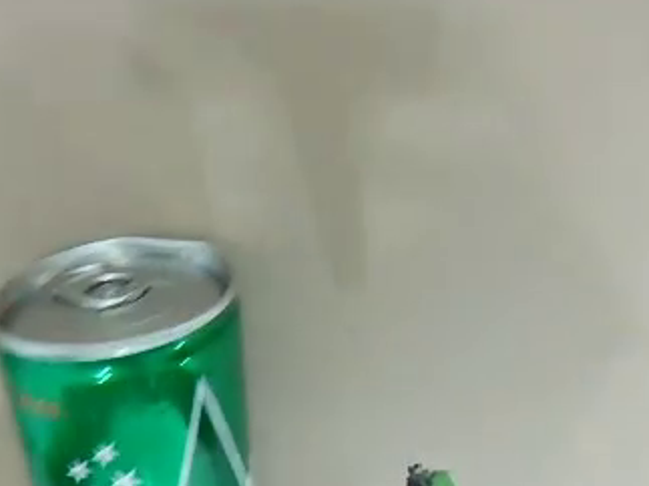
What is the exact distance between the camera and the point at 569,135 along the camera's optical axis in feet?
0.488

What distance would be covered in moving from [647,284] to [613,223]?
17mm

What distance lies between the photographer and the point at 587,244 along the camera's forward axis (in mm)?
156

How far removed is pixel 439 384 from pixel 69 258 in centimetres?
9.2

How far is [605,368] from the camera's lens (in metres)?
0.166

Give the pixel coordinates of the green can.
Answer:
[139,482]

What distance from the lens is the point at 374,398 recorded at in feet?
0.572

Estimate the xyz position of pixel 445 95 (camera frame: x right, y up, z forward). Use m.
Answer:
(0.025, 0.031, 0.148)

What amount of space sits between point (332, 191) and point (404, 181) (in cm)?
1.6

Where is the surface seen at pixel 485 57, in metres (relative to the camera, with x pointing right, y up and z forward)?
(0.033, 0.038, 0.145)

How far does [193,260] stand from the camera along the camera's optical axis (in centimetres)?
15.9

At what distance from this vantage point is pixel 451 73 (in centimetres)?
14.7

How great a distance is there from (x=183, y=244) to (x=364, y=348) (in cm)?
4.8

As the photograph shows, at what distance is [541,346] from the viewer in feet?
0.543

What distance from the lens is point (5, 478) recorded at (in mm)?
196
